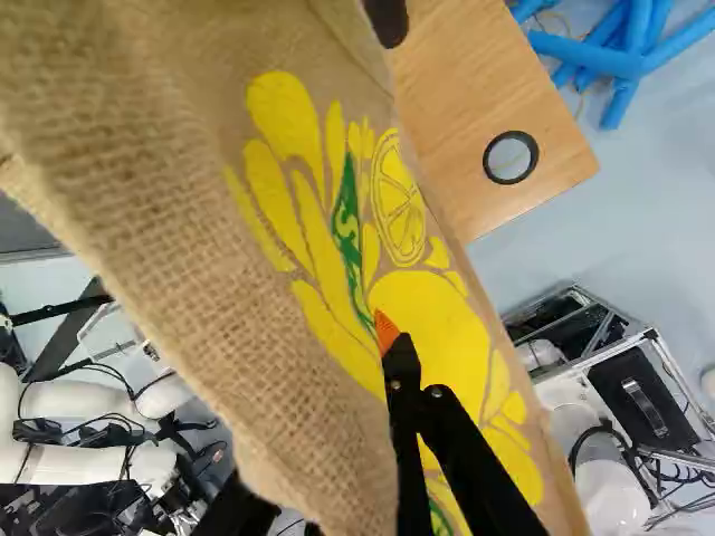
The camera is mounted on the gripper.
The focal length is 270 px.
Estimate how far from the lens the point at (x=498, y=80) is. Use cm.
47.5

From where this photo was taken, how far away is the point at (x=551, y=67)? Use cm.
96.8

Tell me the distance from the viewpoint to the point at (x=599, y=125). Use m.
0.983

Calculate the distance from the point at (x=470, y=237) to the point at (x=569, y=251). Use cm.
84.4

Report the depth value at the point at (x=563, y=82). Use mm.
960

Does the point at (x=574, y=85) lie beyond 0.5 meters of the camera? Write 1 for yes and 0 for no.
1

